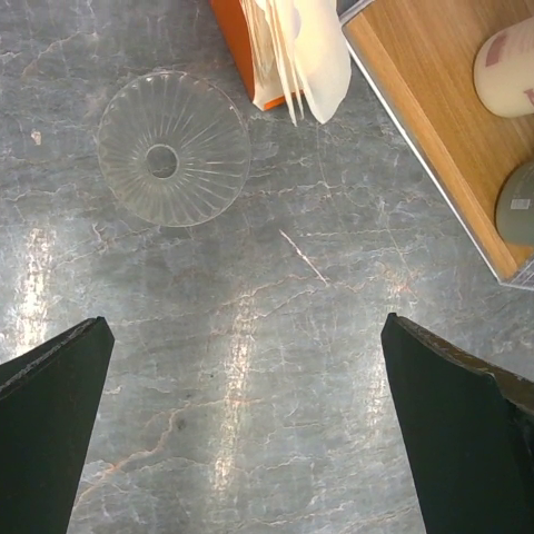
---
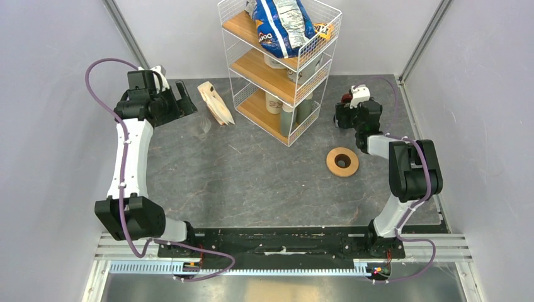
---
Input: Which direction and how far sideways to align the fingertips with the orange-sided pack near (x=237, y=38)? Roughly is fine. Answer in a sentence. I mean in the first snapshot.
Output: The sideways correction needed to align the end effector with the orange-sided pack near (x=237, y=38) is 7 mm to the left.
